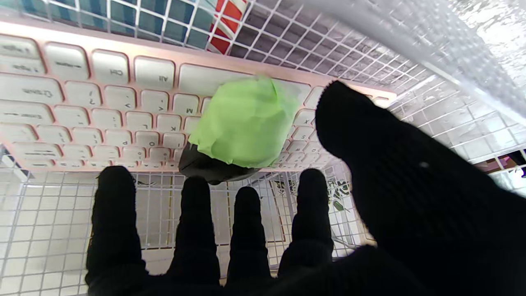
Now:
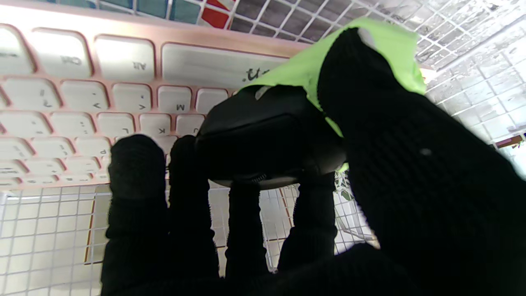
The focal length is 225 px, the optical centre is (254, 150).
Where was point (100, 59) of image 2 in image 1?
[136, 72]
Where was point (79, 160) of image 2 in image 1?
[104, 149]
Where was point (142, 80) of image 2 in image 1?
[163, 89]
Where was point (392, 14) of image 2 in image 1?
[357, 46]
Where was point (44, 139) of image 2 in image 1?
[82, 129]
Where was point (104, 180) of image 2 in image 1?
hidden
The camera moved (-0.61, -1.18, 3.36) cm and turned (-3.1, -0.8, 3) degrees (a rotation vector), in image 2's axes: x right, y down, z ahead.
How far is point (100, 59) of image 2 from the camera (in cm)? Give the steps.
Same point in image 1: (136, 72)
Lens distortion: small
With the camera's turn undone = (136, 72) rotated by (3.1, 0.8, -3) degrees = (133, 65)
Disparity in x = 133 − 100 = 33 px
Pixels from centre = 133 − 254 = -121 px
Depth = (focal length × move right − pixels from centre × move ahead) / disparity = (225 × (-0.61) − (-121) × 3.36) / 33 = (-137.25 − (-406.56)) / 33 = 269.31 / 33 = 8.2 cm
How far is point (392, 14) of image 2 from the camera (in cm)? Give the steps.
Same point in image 1: (357, 46)
Lens distortion: small
With the camera's turn undone = (357, 46) rotated by (3.1, 0.8, -3) degrees = (358, 25)
Disparity in x = 358 − 392 = -34 px
Pixels from centre = 358 − 254 = 104 px
Depth = (focal length × move right − pixels from centre × move ahead) / disparity = (225 × (-0.61) − 104 × 3.36) / (-34) = (-137.25 − 349.44) / (-34) = -486.69 / (-34) = 14.3 cm
